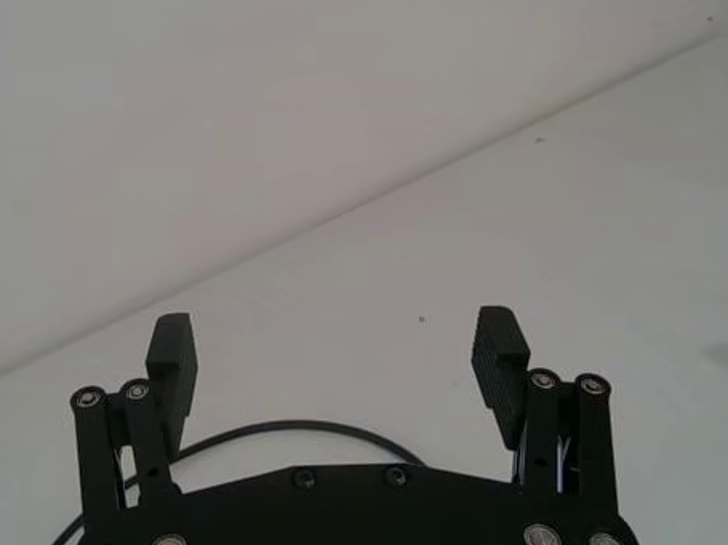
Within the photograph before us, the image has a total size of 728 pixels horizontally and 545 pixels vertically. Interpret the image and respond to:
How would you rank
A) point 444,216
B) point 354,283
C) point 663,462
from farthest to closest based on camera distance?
point 444,216
point 354,283
point 663,462

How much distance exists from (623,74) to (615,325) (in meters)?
0.443

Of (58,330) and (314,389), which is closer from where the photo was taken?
(314,389)

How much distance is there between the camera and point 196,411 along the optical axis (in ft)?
1.275

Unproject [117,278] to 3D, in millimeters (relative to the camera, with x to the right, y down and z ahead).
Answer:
(-198, 5, 493)

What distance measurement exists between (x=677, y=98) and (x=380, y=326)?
43.7cm

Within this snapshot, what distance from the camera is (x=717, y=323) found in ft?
1.211

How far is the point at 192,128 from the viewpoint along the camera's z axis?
475 mm

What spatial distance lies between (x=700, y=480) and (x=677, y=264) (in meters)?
0.178

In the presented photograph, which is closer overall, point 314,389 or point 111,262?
point 314,389

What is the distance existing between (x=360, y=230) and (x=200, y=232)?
0.137 metres

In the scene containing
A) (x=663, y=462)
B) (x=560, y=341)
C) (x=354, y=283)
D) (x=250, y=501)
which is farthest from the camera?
(x=354, y=283)

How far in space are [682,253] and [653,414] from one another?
155 millimetres

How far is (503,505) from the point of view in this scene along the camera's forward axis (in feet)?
0.352

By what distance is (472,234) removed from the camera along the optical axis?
511 millimetres

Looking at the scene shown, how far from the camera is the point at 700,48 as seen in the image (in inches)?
30.48

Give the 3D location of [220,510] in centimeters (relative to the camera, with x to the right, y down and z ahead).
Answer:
(-2.4, 4.1, 10.4)

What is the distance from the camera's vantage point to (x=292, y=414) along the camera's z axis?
371mm

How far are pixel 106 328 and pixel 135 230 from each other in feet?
0.280

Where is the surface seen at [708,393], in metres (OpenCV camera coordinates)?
(0.172, 0.061, 0.326)

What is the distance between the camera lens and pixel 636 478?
11.45 inches

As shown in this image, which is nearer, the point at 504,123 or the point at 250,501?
the point at 250,501

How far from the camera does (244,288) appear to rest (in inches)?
20.12
